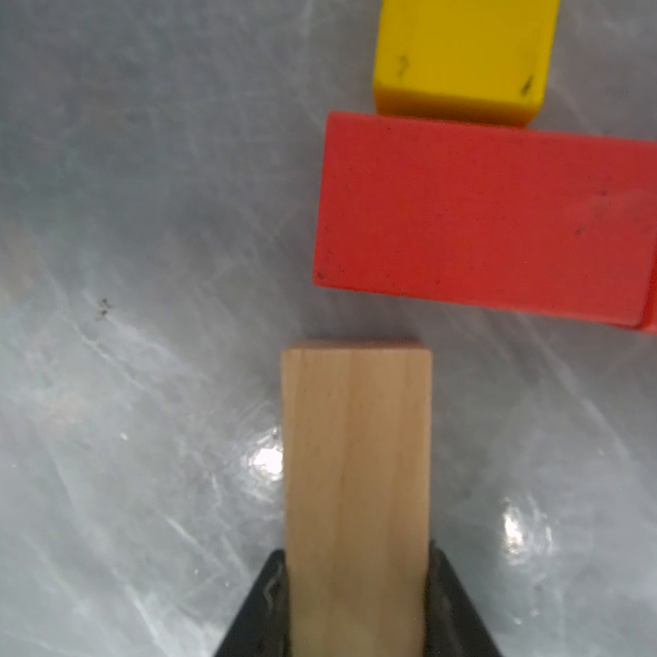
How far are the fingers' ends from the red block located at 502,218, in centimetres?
Measured at the fingertips, my distance to the red block located at 502,218 is 8.0cm.
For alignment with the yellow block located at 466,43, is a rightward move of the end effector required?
Yep.
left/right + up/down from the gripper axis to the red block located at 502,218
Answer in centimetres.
To center the red block located at 502,218 on the tool axis, the gripper moves 2.8cm to the right and 7.4cm up.
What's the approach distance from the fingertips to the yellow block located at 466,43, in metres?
The remaining forward travel before the fingers are even with the yellow block located at 466,43 is 0.021m.
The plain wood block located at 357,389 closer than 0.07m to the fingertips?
Yep.
